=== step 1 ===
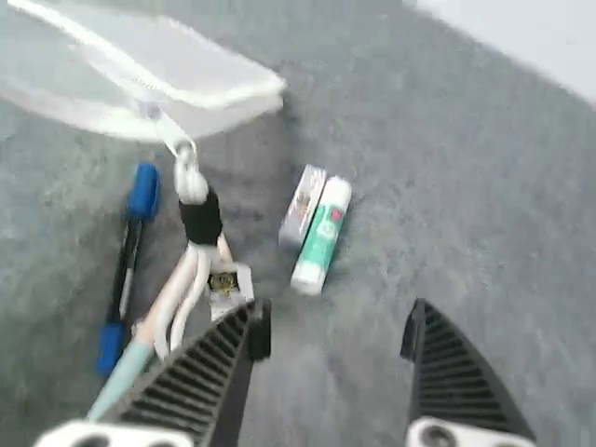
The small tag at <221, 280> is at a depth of 0.264 metres.
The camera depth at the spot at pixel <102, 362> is 0.232 metres.
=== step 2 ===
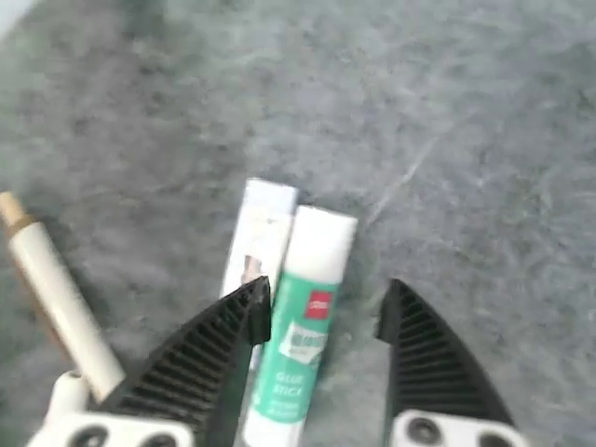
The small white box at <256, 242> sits 0.147 metres from the camera.
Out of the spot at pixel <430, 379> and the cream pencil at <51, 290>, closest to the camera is the spot at pixel <430, 379>.
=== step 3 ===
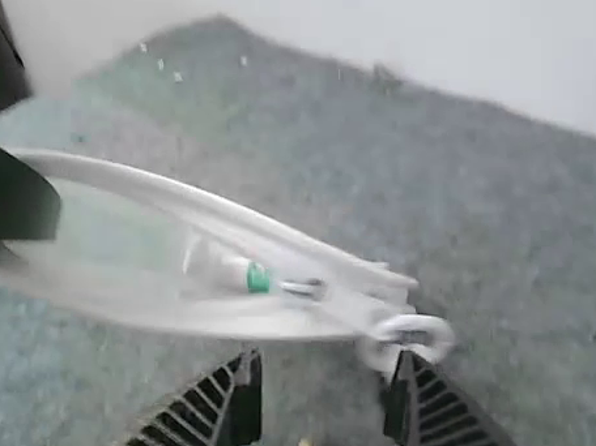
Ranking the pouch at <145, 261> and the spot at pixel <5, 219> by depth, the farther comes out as the pouch at <145, 261>.
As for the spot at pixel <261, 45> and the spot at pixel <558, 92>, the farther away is the spot at pixel <261, 45>.
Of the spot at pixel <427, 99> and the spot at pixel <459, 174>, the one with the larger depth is the spot at pixel <427, 99>.
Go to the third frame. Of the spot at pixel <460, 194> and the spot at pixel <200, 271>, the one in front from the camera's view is the spot at pixel <200, 271>.
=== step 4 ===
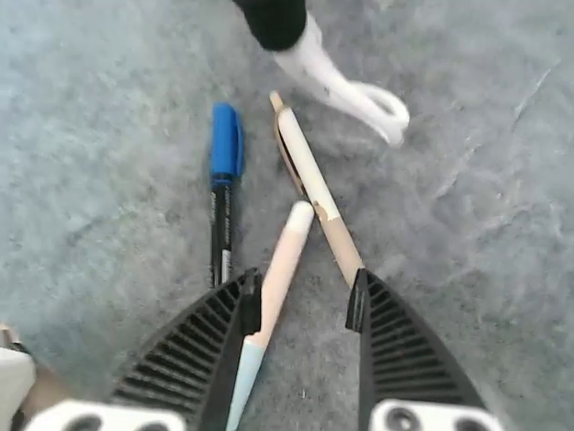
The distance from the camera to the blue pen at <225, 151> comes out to 0.221 metres.
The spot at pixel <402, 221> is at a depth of 0.207 metres.
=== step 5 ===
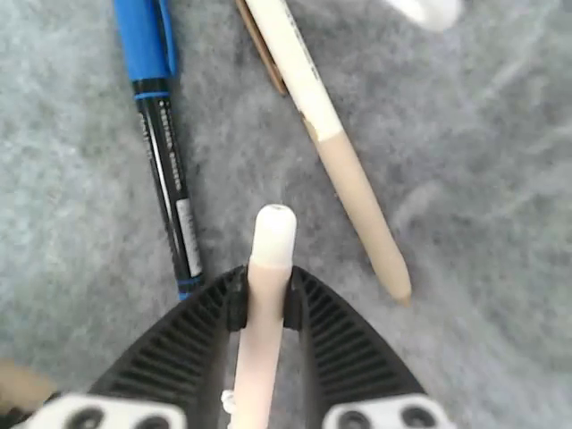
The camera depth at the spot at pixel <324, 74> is 0.138 metres.
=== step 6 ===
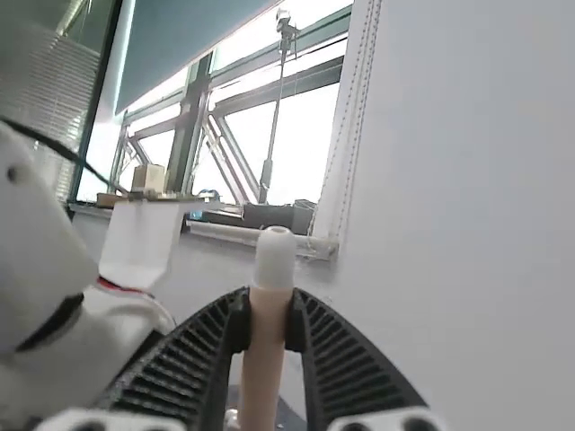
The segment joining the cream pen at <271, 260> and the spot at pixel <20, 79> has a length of 2.780 metres.
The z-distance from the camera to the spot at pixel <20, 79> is 2.285 metres.
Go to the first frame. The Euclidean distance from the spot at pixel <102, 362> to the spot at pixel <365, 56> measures 0.337 metres.
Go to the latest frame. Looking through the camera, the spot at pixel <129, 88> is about 2.023 metres away.
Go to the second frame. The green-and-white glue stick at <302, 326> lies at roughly 0.137 metres from the camera.
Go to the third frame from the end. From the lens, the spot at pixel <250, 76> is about 0.240 metres away.
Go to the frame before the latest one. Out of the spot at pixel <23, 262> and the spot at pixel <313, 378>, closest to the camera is the spot at pixel <313, 378>.
